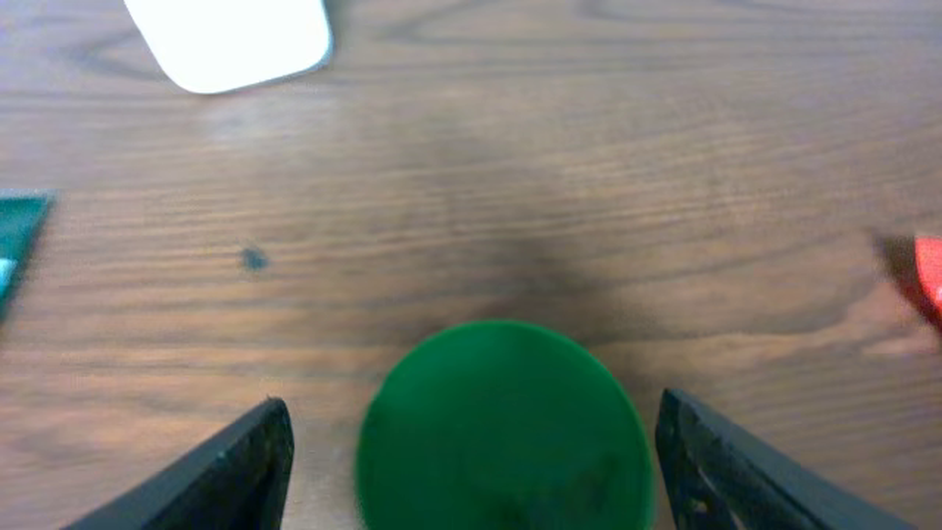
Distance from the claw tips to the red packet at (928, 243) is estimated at 10 in.
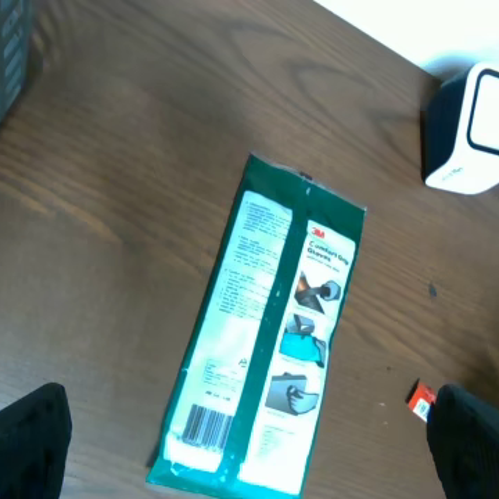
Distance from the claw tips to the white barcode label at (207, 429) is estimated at 12 in.
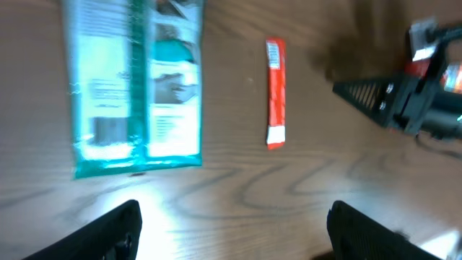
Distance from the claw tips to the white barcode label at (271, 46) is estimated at 11 in.
